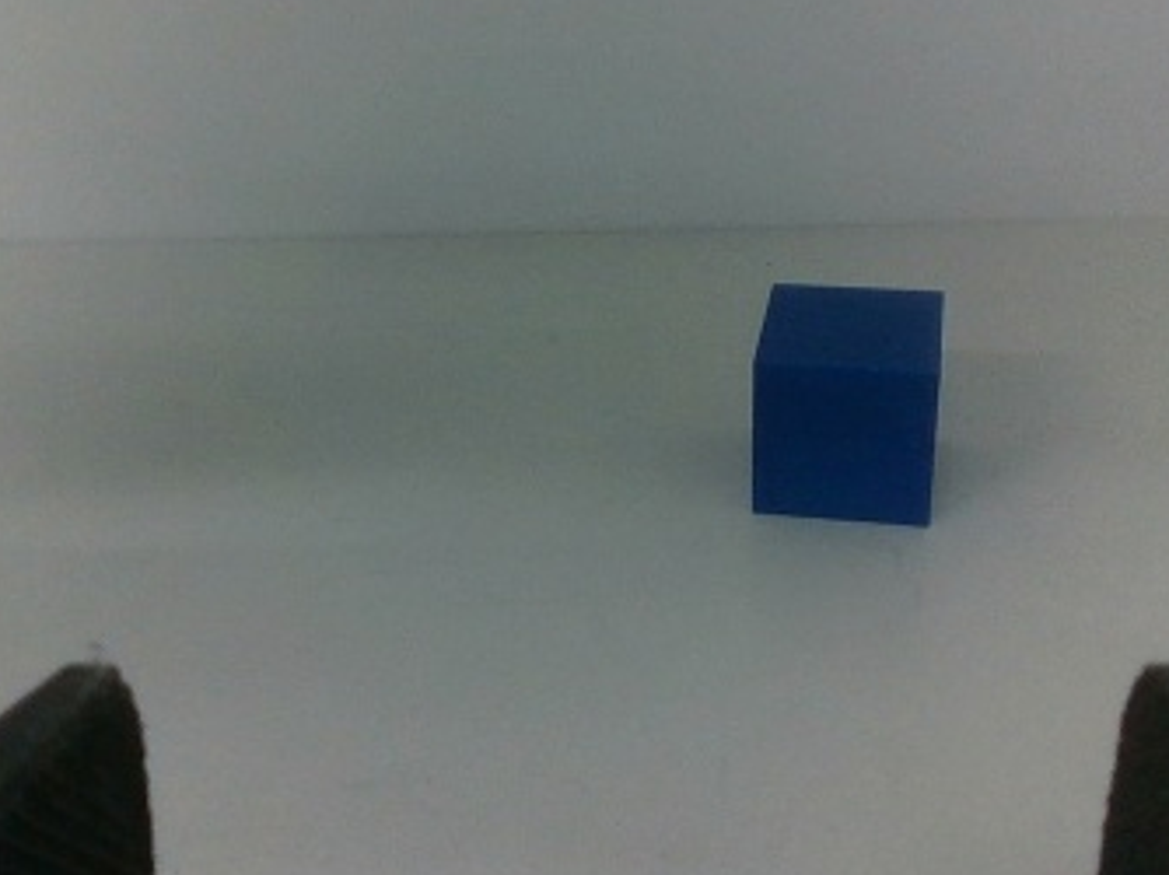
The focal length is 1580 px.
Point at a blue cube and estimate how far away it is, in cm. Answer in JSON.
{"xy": [848, 341], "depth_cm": 44.1}
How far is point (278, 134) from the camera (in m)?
0.644
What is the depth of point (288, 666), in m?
0.406
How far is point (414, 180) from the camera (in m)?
0.649
